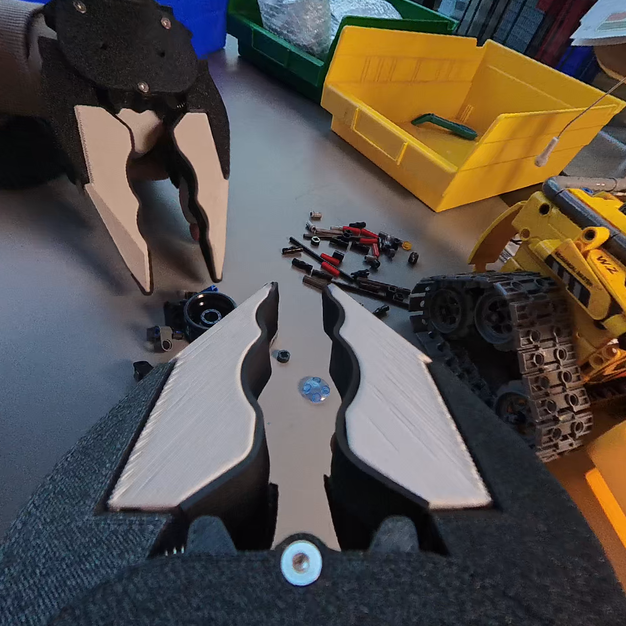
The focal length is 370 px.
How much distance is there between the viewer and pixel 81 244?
0.251 meters

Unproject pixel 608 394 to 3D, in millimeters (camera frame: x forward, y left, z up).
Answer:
(217, -172, -49)

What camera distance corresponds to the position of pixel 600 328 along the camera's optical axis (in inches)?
6.92

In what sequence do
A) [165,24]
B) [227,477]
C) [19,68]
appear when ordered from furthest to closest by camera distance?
1. [19,68]
2. [165,24]
3. [227,477]

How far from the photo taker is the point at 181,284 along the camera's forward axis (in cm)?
24.7

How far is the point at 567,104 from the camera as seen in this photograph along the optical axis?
491 mm

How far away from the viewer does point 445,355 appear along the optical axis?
0.250 metres

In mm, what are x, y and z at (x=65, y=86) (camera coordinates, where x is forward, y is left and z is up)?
(193, 129, 117)

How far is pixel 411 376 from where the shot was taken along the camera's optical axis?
9.1cm

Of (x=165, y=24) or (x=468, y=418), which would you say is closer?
(x=468, y=418)

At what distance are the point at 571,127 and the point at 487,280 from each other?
0.329m

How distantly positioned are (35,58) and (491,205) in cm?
42.8

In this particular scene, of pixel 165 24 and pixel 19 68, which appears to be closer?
pixel 165 24

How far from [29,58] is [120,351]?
198 mm

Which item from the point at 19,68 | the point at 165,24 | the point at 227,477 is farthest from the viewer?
the point at 19,68

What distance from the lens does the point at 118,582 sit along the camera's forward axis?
4.8cm

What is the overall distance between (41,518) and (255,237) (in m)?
0.258

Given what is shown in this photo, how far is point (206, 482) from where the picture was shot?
0.212 feet

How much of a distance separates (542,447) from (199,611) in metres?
0.186

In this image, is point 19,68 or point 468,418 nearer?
point 468,418

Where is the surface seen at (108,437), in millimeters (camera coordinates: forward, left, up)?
(73, 41, -25)

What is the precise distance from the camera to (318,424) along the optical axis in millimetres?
201

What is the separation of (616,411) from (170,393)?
0.827 feet
